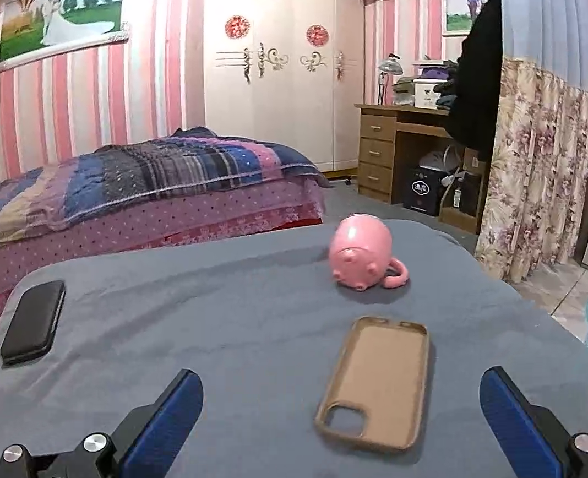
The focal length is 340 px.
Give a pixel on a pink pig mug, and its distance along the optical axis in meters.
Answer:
[364, 260], 0.372 meters

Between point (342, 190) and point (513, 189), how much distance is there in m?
1.86

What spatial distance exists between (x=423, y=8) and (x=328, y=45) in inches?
35.97

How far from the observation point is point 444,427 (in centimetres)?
20.6

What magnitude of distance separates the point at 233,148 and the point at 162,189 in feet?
1.22

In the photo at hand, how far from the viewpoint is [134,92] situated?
256.8 centimetres

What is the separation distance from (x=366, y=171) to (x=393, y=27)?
1.46 m

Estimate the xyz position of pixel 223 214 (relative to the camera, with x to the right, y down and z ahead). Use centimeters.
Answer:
(-26.3, -9.4, 125.7)

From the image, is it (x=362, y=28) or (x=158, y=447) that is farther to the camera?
(x=362, y=28)

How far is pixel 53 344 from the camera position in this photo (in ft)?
1.01

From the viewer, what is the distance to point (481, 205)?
1.80 m

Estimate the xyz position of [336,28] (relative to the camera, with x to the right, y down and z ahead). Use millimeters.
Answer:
(321, -1956, 2703)

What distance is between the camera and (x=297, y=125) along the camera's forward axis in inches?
111.92

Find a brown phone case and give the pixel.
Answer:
[378, 379]

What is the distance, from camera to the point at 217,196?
122.2 centimetres

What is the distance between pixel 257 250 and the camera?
0.50m

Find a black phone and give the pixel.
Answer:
[34, 321]

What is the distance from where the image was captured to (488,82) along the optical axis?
1.37 meters

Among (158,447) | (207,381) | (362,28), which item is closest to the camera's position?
(158,447)

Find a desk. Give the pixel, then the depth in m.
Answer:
(395, 147), 2.293 m

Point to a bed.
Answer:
(119,191)
